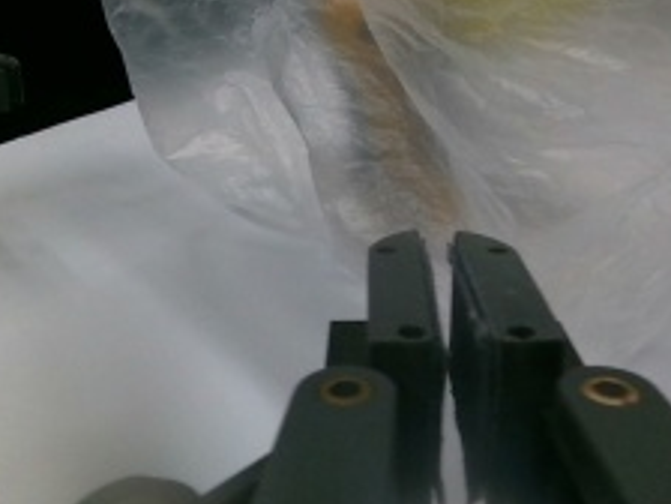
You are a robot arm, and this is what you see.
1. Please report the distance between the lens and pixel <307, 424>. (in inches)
The depth is 2.4 inches.
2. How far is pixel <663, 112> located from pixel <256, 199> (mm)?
224 millimeters or so.
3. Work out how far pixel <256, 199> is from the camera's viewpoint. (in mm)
Around 340 millimeters.
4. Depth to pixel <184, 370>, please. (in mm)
Depth: 281 millimeters.
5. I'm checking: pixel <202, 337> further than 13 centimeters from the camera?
Yes
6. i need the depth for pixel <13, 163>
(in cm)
Depth: 54.1 centimeters.
